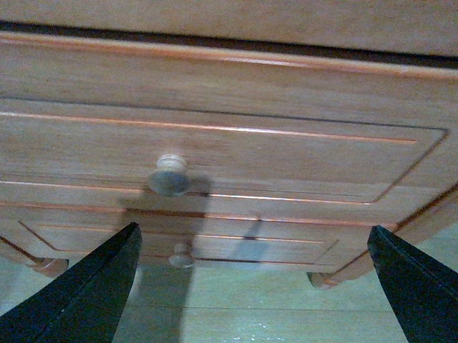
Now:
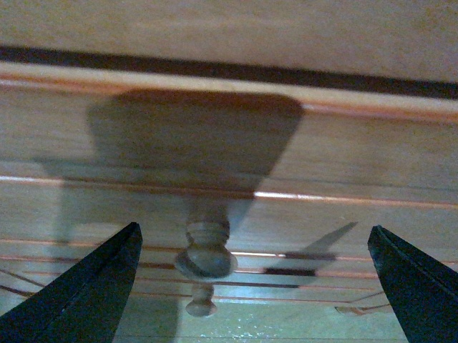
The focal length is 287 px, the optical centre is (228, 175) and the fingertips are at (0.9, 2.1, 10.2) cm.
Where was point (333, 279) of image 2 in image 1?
[281, 225]
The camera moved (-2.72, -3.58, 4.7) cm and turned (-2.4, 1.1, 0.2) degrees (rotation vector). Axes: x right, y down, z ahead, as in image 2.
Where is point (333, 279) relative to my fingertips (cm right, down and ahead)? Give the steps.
Match in image 1: (281, 225)
Lens distortion: small
Without the rotation = (281, 225) rotated by (2.4, -1.1, -0.2) degrees = (275, 212)
Disparity in y = 212 - 279 = -67 px
Pixels from centre = 212 - 175 = 37 px
Depth = (focal length × move down - pixels from centre × move ahead) / disparity = (287 × (-3.58) - 37 × 4.7) / (-67) = (-1027.46 - 173.9) / (-67) = -1201.36 / (-67) = 17.9 cm
Right of the camera = (x - centre x) × depth / focal length = (333 - 228) × 17.9 / 287 = 6.5 cm
Down from the camera = (y - centre y) × depth / focal length = (279 - 175) × 17.9 / 287 = 6.5 cm
From the fingertips = (right, down, depth) - fingertips = (6.5, 6.5, 17.9) - (0.9, 2.1, 10.2) = (5.6, 4.4, 7.7) cm
Between the fingers? no
